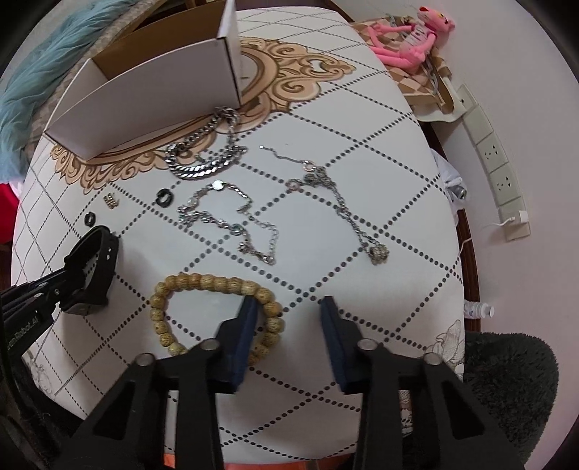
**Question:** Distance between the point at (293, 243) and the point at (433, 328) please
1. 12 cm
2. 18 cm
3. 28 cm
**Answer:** 1

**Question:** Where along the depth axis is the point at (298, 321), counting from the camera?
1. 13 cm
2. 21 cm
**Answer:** 1

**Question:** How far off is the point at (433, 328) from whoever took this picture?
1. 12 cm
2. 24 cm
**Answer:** 1

